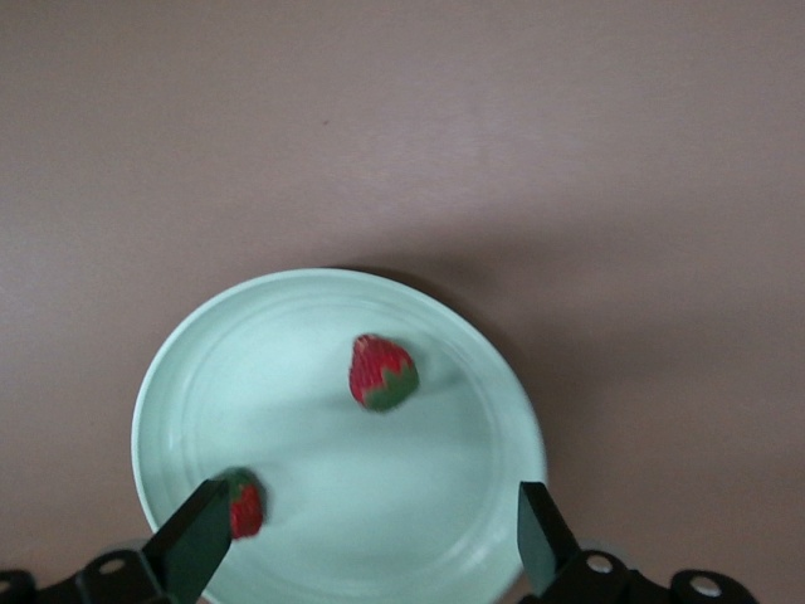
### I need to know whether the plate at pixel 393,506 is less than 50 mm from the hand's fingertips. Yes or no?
No

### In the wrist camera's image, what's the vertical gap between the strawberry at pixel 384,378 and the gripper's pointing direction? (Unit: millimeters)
Up: 27 mm

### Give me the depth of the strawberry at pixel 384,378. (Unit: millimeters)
212 mm

